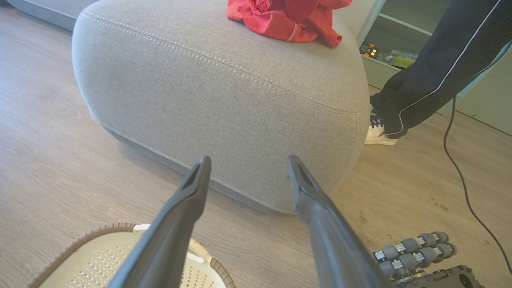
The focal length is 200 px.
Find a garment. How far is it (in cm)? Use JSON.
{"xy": [466, 27], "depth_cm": 51.1}
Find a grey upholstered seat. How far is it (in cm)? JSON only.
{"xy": [200, 88], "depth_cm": 28.7}
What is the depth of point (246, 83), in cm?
27.1
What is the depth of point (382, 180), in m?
0.711
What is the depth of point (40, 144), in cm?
47.5
